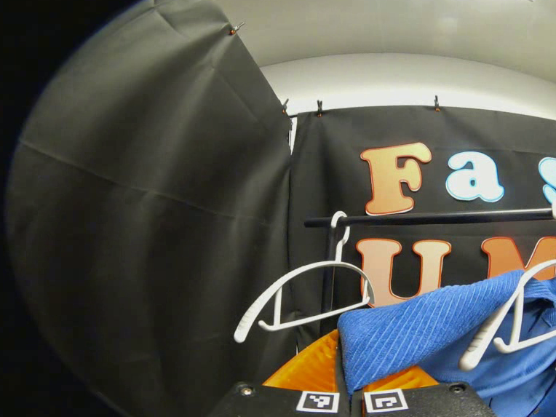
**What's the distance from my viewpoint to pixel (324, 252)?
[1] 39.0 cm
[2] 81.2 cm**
[2]

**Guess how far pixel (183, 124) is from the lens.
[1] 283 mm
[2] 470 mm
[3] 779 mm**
[2]

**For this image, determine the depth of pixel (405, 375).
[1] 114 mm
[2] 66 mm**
[2]

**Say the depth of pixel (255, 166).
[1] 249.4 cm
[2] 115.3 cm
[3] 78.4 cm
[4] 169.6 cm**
[3]

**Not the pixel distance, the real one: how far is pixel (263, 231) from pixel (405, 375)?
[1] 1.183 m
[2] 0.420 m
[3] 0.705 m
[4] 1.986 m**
[3]

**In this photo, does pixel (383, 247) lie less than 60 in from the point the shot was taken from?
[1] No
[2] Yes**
[2]

